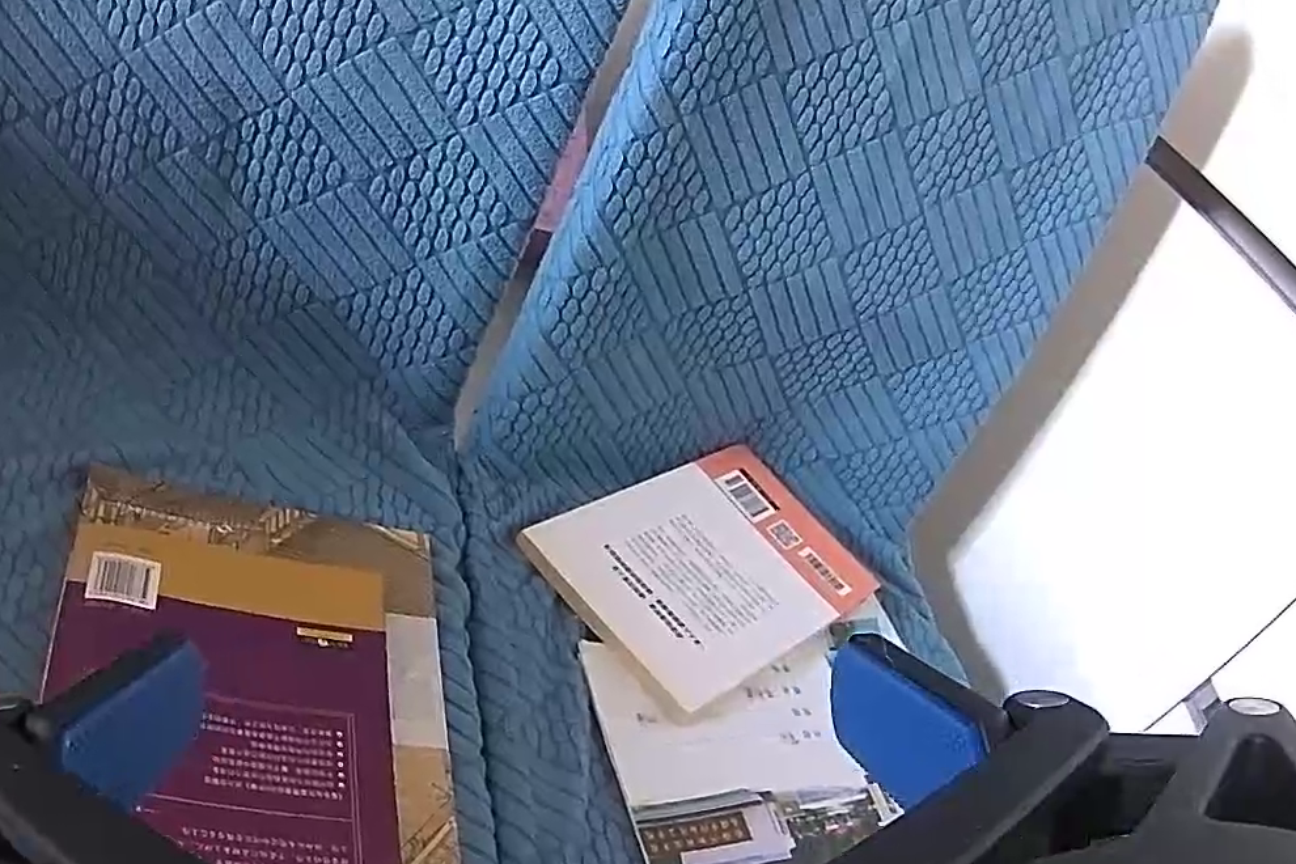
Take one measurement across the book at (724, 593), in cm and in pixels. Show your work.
Actual size ≈ 14.9 cm
Edge pixels: (623, 489), (784, 656)
Size in the image = √((784 - 623)² + (656 - 489)²) = 232 px
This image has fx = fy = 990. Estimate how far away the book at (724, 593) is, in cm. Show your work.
Depth = focal length · actual size / size in the image = 990 · 14.9 / 232 = 63.6 cm
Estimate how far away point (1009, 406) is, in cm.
77.1
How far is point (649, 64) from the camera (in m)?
0.49
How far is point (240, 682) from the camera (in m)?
0.42
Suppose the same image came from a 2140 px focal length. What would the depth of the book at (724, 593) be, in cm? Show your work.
Depth = focal length · actual size / size in the image = 2140 · 14.9 / 232 = 137.4 cm
